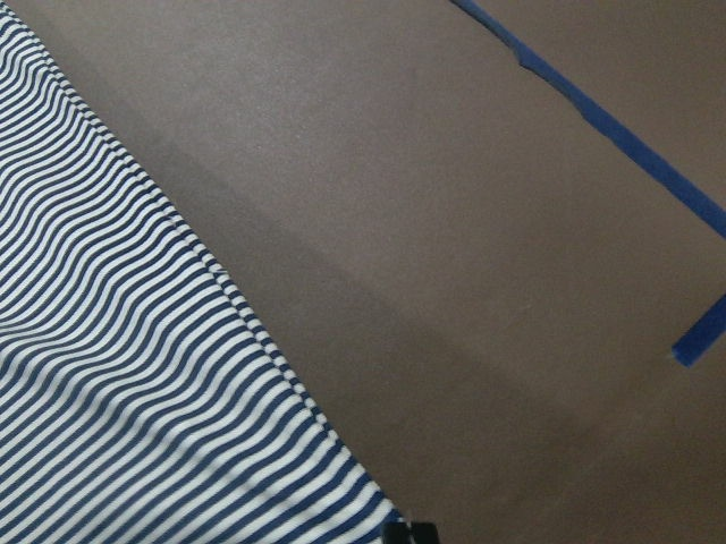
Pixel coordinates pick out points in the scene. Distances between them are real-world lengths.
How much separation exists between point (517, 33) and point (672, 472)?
21.0 cm

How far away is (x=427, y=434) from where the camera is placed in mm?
216

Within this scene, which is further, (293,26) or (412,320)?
(293,26)

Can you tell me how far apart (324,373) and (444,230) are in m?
0.083

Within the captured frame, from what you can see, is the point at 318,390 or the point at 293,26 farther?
the point at 293,26

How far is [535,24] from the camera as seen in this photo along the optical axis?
0.261m

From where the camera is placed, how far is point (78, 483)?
204mm

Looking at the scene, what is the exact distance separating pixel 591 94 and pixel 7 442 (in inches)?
11.89

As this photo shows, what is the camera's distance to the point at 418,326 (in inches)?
8.96

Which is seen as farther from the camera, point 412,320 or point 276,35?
point 276,35

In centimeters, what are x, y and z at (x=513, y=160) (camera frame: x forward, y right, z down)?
(24.4, 6.9, -5.1)

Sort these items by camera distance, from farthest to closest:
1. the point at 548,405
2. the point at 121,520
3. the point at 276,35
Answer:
the point at 276,35
the point at 548,405
the point at 121,520

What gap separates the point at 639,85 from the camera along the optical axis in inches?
9.79

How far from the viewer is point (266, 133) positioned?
25.7 cm

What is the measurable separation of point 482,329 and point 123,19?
24.8 centimetres

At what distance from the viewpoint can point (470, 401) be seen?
0.715 feet

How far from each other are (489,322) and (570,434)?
55 mm

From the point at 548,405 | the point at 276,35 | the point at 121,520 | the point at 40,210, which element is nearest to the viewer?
the point at 121,520

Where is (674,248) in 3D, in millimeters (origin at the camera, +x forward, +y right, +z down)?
(228, 135, -9)

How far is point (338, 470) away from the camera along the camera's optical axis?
0.574ft

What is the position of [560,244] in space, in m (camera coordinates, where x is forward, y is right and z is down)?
(0.232, 0.087, -0.012)

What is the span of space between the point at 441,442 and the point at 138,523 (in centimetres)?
11.9

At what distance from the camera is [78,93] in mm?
272
